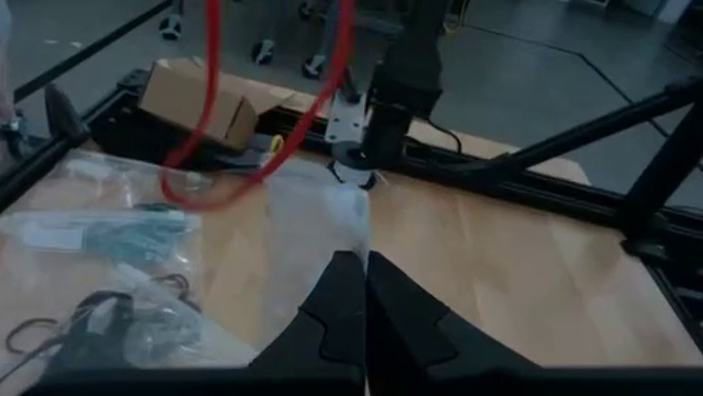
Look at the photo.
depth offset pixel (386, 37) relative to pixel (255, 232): 3.0 m.
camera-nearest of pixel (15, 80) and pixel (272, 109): Pixel (272, 109).
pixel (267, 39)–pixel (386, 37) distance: 1.1 m.
